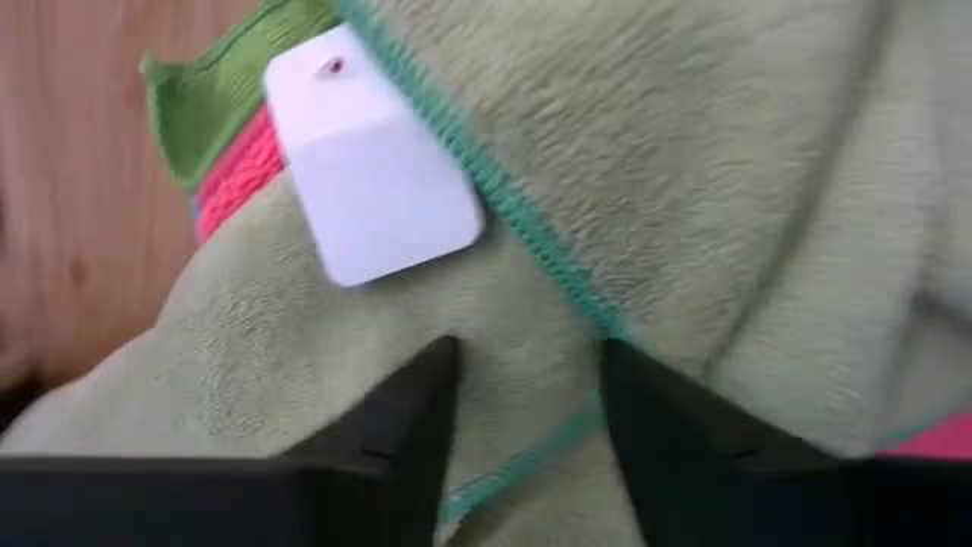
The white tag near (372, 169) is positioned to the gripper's left.
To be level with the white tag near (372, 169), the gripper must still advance 0.8cm.
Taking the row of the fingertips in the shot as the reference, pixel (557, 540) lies below it.
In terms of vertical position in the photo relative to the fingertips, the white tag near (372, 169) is further up.
